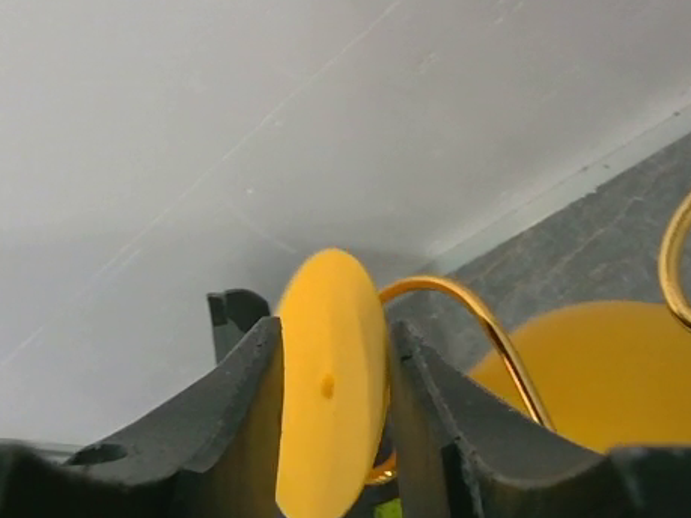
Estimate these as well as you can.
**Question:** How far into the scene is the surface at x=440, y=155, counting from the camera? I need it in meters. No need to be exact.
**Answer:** roughly 0.51 m

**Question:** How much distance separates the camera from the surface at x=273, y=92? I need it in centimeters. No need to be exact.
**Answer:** roughly 42 cm

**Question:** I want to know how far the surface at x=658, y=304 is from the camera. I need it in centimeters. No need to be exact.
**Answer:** roughly 45 cm

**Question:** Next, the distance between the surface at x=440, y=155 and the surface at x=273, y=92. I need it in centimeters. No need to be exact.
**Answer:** roughly 15 cm

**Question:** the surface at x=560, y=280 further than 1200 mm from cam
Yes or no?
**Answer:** no

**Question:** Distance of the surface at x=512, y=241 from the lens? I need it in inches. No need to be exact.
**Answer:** roughly 22 in

